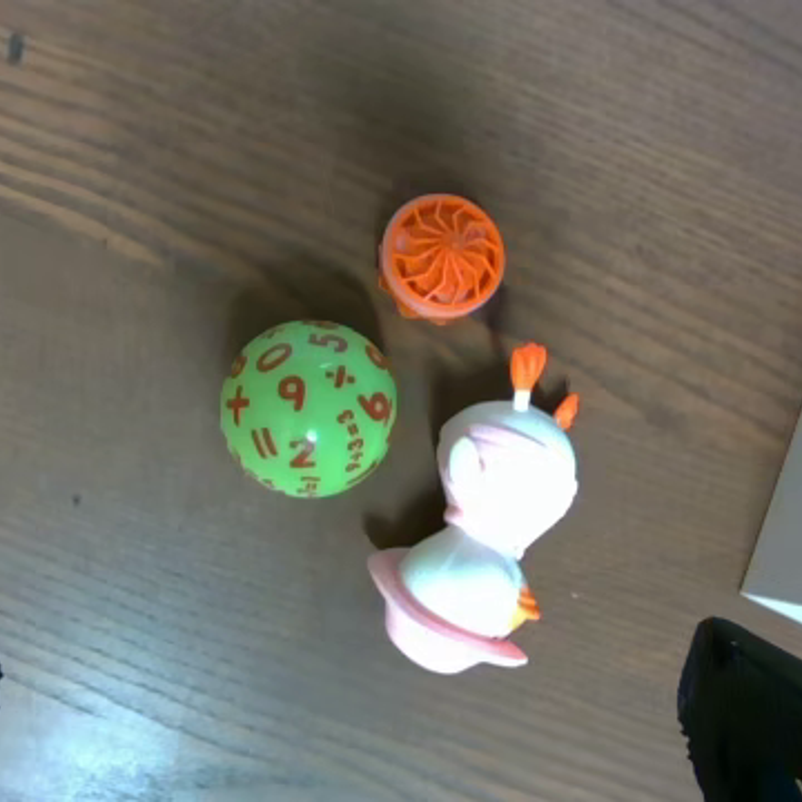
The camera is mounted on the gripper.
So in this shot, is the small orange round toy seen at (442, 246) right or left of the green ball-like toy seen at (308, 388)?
Right
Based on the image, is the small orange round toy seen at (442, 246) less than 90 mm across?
Yep
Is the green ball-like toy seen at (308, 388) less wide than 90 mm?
Yep
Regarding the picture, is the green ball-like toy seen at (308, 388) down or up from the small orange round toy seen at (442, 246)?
Down
